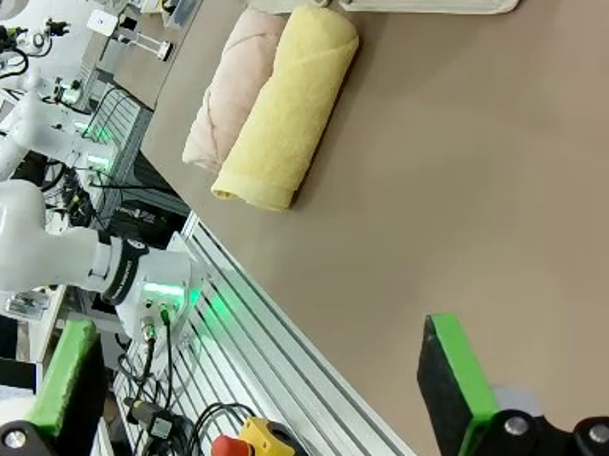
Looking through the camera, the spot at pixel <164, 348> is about one thousand fifty-five millimetres away.
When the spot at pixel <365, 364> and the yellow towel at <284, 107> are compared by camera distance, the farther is the yellow towel at <284, 107>.
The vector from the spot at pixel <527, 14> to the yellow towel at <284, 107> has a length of two hundred fifty millimetres.
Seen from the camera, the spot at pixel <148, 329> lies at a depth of one thousand thirty millimetres.
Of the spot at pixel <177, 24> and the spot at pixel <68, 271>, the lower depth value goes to the spot at pixel <68, 271>.
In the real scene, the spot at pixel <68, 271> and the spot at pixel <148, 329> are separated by one hundred eighty-six millimetres, point to point.
